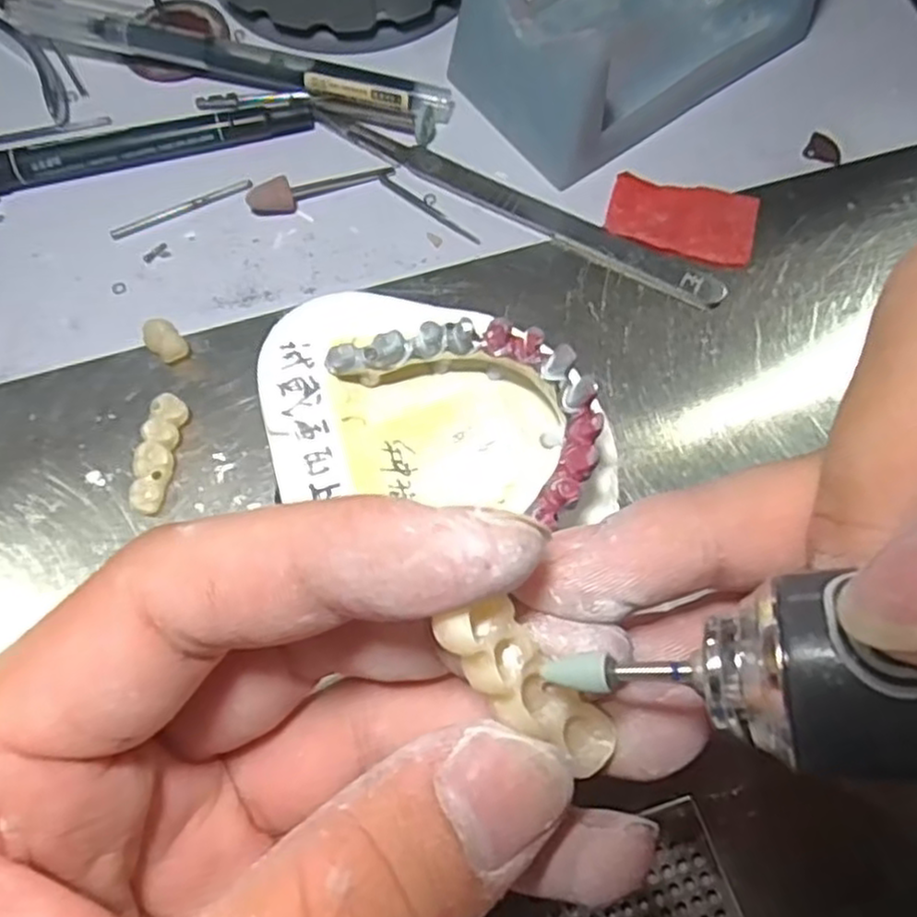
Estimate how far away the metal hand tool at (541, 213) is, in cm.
22.3
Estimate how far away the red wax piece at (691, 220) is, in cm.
22.1
